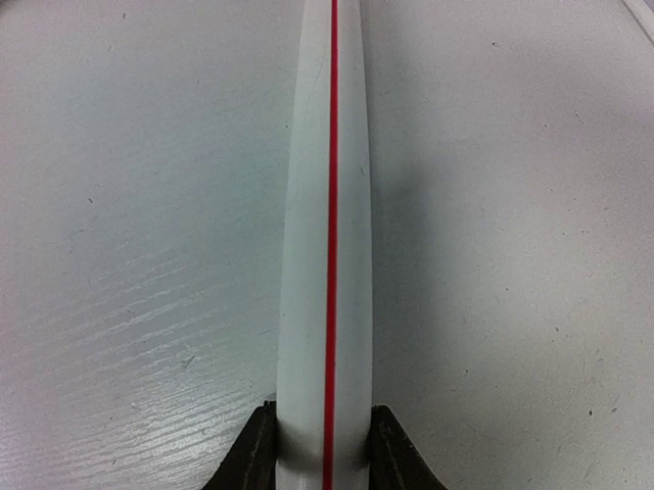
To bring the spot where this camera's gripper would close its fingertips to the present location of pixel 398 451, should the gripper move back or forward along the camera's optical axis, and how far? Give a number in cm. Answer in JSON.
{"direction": "back", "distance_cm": 2.5}

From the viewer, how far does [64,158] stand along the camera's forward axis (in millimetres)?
115

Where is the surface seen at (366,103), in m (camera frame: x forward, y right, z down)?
(0.133, 0.019, -0.057)

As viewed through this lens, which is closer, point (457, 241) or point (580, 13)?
point (457, 241)

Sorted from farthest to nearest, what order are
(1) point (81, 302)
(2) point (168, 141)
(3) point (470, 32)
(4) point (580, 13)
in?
(4) point (580, 13)
(3) point (470, 32)
(2) point (168, 141)
(1) point (81, 302)

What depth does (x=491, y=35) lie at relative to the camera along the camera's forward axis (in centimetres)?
16.2

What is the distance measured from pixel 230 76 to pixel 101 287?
0.097 m

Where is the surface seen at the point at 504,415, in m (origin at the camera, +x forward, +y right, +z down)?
(0.102, 0.065, 0.059)

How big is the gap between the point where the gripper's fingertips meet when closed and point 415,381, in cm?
3.1

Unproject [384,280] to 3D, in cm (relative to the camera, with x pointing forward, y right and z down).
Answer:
(11.2, 2.1, 1.1)

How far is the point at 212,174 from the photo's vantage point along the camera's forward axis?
11.8 cm

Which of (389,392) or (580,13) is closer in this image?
(389,392)

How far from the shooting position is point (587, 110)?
154mm

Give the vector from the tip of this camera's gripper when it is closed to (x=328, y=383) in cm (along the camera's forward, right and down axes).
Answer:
(0.0, 0.0, -1.3)

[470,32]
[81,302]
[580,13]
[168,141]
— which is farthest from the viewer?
[580,13]

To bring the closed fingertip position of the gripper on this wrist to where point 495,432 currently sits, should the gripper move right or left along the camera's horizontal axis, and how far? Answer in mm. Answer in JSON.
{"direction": "right", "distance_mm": 58}

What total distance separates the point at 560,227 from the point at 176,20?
205 millimetres

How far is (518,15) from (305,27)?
0.154 m

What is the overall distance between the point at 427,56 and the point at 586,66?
0.135 meters

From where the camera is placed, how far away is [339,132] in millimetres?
121

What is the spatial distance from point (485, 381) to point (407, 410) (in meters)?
0.030

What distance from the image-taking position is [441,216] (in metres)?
0.121

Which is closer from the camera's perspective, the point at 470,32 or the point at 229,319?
the point at 229,319

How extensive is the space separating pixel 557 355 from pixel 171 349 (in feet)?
0.452

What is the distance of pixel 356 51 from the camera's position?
0.138 meters

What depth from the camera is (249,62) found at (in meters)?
0.136

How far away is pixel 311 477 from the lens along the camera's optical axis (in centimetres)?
8.2
